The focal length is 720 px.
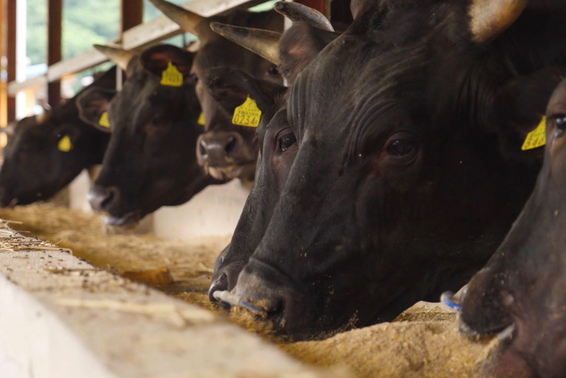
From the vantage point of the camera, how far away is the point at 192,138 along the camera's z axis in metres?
5.46

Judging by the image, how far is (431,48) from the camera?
2467 millimetres

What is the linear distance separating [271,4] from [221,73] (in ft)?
20.4

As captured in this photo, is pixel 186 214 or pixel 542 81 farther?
pixel 186 214

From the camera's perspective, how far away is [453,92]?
242 centimetres

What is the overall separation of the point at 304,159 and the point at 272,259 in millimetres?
351

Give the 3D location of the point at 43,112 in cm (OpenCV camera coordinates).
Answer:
(-273, -87, 820)

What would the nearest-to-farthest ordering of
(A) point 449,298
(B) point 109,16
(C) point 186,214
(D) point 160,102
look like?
(A) point 449,298 → (D) point 160,102 → (C) point 186,214 → (B) point 109,16

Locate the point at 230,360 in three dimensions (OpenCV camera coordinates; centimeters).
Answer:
(-9, 28, 118)

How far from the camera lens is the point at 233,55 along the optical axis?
4.63m

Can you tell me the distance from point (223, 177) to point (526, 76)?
8.07ft

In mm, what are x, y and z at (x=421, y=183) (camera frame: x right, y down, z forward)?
(456, -19, 2359)

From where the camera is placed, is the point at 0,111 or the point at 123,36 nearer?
the point at 123,36

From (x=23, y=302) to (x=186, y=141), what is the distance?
12.3ft

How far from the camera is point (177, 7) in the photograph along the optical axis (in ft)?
16.1

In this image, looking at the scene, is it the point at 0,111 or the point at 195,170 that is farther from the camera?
the point at 0,111

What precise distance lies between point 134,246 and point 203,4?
2283mm

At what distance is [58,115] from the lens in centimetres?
812

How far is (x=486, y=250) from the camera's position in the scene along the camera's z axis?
2486 mm

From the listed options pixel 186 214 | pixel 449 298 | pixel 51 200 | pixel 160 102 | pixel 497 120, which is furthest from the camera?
pixel 51 200

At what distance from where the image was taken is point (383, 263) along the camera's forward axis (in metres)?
2.33

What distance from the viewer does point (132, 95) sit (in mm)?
5641

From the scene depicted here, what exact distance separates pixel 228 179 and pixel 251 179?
17 cm
